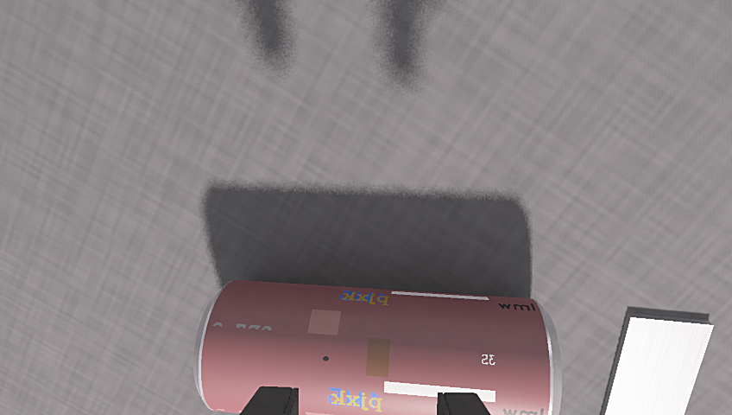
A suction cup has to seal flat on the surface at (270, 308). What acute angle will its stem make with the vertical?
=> 68°
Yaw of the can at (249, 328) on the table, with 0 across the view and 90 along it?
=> 0°
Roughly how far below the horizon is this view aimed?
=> 70°
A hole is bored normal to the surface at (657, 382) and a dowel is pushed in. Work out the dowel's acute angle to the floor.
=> 90°
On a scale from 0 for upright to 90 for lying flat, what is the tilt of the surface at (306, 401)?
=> 84°
